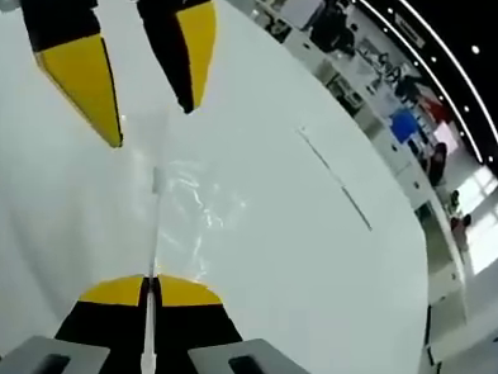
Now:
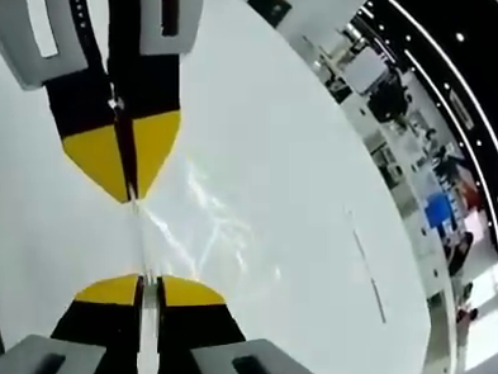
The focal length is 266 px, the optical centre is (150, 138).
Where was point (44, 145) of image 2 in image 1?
out of view
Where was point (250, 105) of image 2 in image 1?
hidden
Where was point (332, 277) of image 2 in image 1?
[299, 190]
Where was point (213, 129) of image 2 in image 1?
[140, 72]
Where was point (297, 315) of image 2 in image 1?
[269, 229]
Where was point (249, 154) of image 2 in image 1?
hidden
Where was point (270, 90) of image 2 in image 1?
hidden
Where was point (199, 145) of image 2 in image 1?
[128, 86]
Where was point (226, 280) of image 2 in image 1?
[179, 202]
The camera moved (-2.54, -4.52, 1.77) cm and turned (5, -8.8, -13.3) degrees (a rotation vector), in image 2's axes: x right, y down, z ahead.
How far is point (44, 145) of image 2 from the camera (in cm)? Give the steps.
Same point in image 1: out of view, so can't triangulate
Depth by eye ≈ 23.2 cm
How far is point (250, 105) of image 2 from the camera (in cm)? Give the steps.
Same point in image 1: hidden, so can't triangulate
Depth by eye ≈ 46.7 cm
